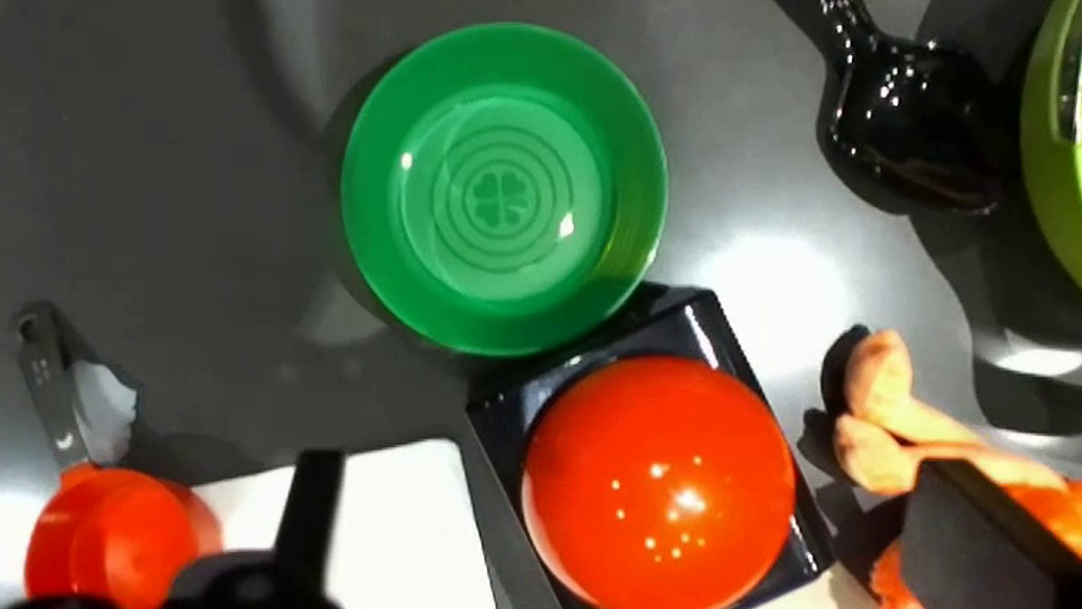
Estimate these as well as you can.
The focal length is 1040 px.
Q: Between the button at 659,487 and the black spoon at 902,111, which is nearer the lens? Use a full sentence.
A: Comparing the black spoon at 902,111 with the button at 659,487, the nearer to the camera is the button.
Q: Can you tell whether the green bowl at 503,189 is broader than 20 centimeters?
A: No
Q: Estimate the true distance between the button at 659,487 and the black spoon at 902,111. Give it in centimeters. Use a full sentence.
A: The 3D distance between the button at 659,487 and the black spoon at 902,111 comes to 18.6 centimeters.
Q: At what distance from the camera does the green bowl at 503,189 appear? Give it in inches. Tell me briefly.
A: The depth of the green bowl at 503,189 is 16.6 inches.
